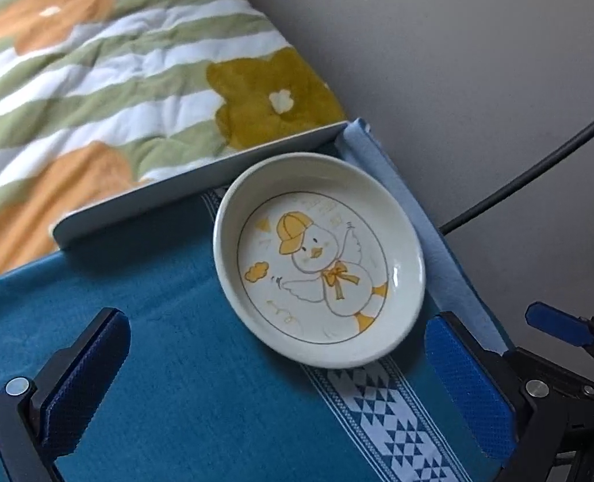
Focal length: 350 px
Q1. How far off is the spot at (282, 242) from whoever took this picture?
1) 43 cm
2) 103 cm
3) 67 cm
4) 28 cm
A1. 4

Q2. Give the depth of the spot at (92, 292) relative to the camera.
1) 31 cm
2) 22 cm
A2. 2

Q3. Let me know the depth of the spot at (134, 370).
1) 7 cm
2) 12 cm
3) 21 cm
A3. 3

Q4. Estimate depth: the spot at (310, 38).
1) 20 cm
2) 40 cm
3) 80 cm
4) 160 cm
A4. 3

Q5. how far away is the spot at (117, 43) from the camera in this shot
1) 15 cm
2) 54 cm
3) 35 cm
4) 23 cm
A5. 2

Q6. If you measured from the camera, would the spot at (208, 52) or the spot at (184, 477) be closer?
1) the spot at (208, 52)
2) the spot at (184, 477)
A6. 2

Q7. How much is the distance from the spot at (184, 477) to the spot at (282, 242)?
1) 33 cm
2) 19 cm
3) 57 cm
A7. 2

